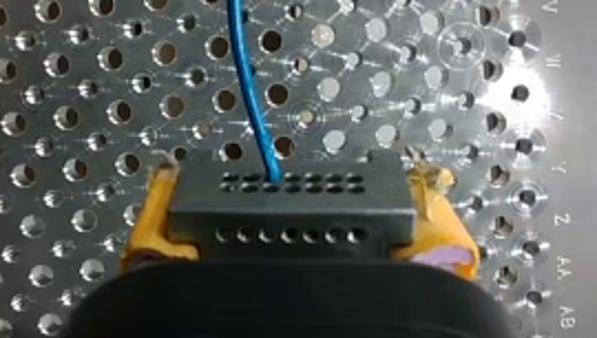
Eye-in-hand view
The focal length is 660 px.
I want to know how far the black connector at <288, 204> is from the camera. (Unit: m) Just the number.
0.113
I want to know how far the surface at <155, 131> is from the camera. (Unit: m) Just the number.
0.253
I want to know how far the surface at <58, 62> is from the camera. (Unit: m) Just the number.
0.247
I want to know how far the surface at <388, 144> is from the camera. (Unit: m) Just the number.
0.254
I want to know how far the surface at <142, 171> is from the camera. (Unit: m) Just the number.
0.254
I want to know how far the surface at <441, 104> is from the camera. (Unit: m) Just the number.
0.251
